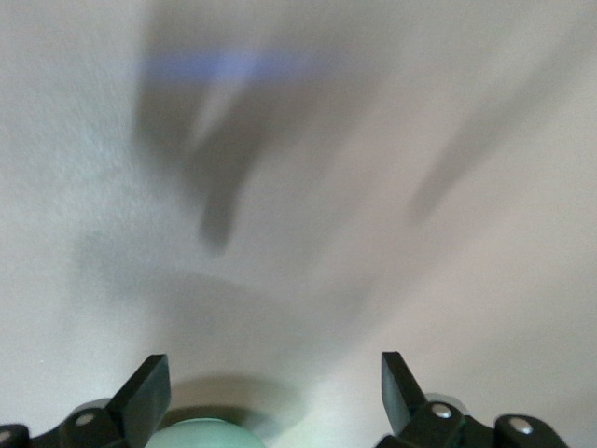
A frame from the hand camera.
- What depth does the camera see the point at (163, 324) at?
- 20.3 cm, roughly.
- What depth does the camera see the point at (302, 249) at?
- 18.0 cm, roughly.
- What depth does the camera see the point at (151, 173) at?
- 14.2 cm, roughly.
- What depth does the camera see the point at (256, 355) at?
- 23.6 cm, roughly.
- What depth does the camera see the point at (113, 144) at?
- 13.2 cm, roughly.
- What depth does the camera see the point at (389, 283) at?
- 20.7 cm, roughly.
